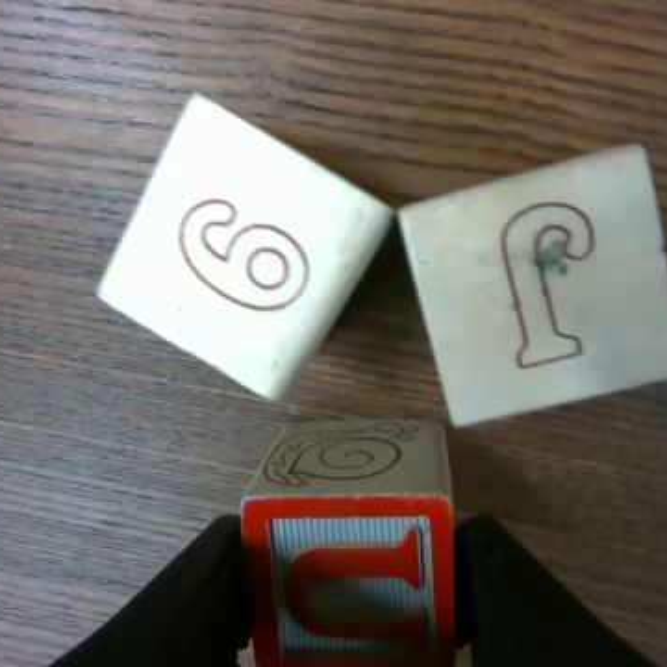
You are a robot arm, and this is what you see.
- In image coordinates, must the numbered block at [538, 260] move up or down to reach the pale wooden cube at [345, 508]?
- down
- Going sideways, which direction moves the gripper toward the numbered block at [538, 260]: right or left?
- right
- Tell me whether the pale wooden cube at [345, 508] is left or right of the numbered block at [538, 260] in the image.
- left
